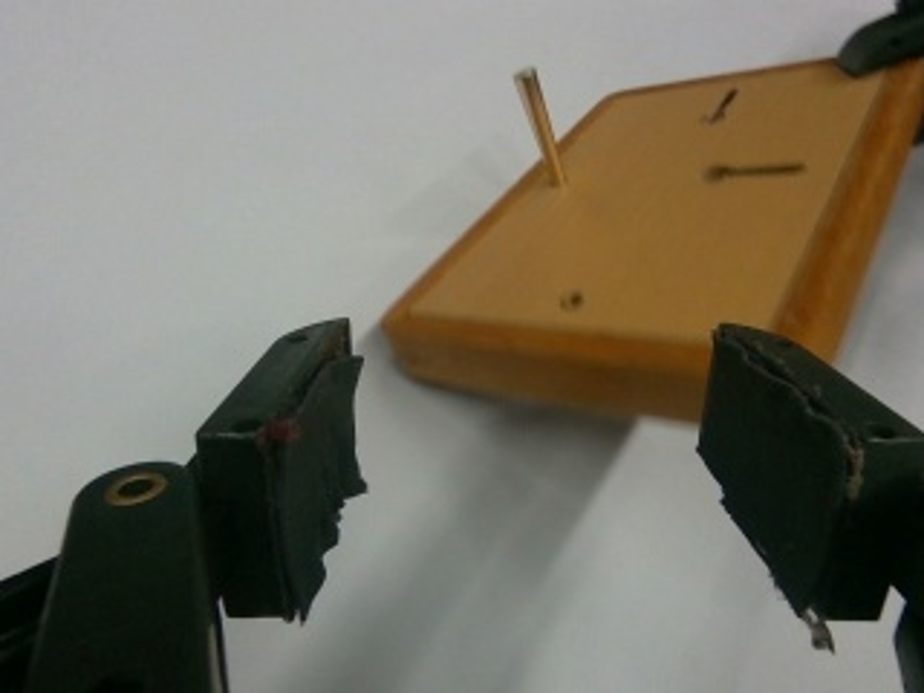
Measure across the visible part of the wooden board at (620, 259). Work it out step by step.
Real size ≈ 13.5 cm
Opposite edges: (408, 293), (882, 219)
Size in pixels = √((882 − 408)² + (293 − 219)²) = 480 px
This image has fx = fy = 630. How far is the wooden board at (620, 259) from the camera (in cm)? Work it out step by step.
Depth = focal length × real size ÷ size in pixels = 630 × 13.5 ÷ 480 = 17.7 cm
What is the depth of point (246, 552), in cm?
7.4
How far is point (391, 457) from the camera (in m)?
0.186
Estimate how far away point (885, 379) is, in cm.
23.2
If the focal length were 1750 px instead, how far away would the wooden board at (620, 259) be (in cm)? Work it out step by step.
Depth = focal length × real size ÷ size in pixels = 1750 × 13.5 ÷ 480 = 49.2 cm
